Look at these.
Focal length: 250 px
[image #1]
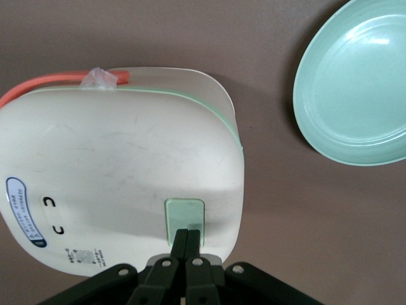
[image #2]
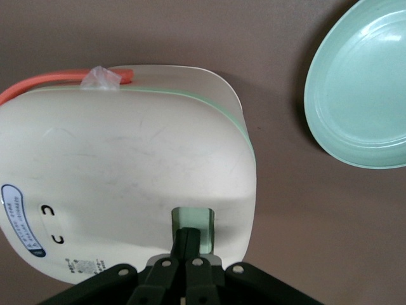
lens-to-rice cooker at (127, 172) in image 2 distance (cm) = 14
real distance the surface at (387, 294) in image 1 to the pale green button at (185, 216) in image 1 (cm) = 50
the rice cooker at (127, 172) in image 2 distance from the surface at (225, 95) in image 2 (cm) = 11
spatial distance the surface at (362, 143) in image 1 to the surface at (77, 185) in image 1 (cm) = 32
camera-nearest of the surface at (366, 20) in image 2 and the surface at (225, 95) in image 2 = surface at (225, 95) in image 2
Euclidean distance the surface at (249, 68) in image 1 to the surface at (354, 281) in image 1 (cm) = 42
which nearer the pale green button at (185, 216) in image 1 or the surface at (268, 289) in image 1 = surface at (268, 289) in image 1
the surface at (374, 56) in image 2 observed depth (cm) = 25
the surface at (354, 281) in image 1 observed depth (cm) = 44
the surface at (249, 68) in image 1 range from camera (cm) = 29
